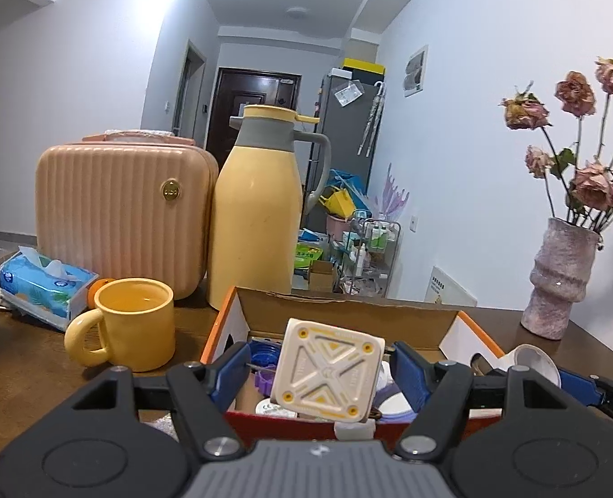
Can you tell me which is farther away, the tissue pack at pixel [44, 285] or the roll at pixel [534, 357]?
The tissue pack
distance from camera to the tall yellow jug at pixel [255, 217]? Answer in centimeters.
45.9 centimeters
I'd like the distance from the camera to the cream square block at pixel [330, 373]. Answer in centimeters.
12.4 centimeters
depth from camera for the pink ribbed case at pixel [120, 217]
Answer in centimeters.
43.1 centimeters
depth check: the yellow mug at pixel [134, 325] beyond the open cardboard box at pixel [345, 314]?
Nope
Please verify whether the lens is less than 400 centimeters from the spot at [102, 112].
Yep
